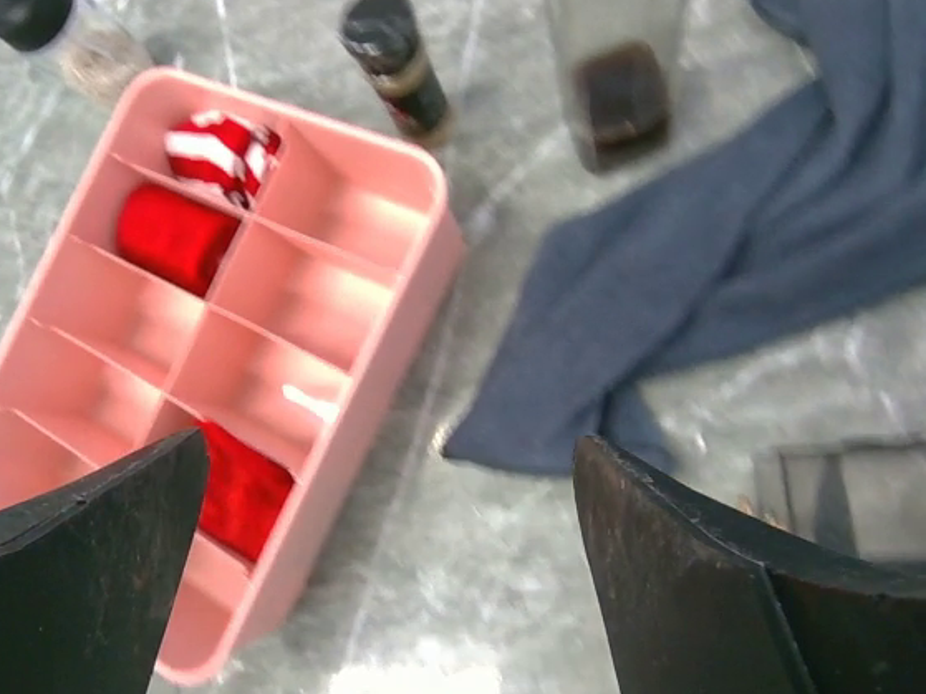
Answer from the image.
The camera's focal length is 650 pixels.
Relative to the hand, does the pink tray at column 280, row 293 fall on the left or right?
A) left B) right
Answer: A) left
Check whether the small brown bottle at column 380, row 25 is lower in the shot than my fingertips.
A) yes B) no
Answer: B) no
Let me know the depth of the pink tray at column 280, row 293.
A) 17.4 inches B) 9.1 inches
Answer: A) 17.4 inches
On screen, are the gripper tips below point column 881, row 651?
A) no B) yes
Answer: A) no
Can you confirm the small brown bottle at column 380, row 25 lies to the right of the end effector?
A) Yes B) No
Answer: B) No
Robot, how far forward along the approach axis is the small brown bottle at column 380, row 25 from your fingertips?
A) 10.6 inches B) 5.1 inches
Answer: A) 10.6 inches
